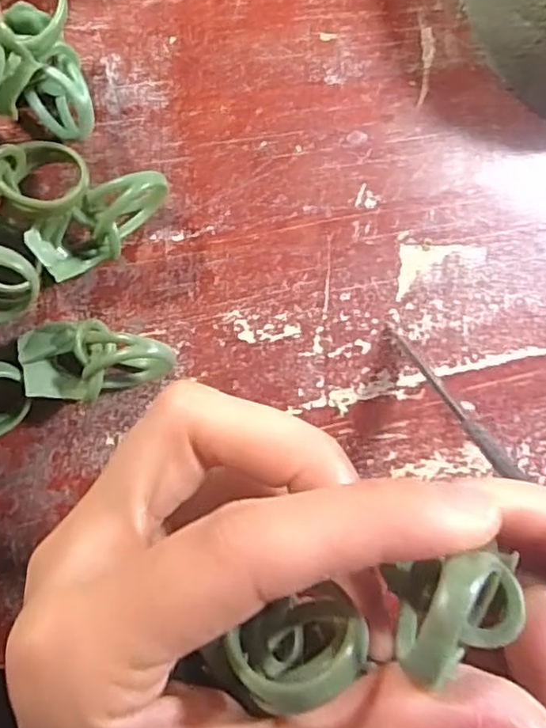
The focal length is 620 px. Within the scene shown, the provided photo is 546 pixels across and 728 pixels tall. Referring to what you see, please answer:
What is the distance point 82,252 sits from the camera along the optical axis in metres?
0.181

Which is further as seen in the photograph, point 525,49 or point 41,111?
point 525,49

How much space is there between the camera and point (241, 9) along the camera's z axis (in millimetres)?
193

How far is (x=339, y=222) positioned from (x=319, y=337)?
3.8 centimetres

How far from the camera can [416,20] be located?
207 millimetres

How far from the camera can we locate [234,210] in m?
0.198

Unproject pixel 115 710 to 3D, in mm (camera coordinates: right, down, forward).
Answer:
(-27, 57, 111)

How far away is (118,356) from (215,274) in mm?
44

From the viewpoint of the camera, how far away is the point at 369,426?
21.3cm

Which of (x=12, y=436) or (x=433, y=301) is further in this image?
(x=433, y=301)

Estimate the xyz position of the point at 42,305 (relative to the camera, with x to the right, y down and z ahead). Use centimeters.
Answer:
(-7.3, -1.9, 18.6)

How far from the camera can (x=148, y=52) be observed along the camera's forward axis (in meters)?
0.187

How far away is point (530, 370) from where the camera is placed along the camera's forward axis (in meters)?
0.223

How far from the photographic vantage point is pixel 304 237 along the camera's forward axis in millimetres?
204

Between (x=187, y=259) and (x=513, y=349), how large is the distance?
11.1 centimetres

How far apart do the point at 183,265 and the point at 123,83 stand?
6.3cm

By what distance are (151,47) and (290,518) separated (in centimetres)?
15.6

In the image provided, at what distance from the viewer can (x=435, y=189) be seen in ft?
0.698

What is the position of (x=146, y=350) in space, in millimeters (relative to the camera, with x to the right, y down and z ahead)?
(-37, -5, 177)

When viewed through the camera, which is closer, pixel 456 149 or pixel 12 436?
pixel 12 436

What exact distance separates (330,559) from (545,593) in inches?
2.05
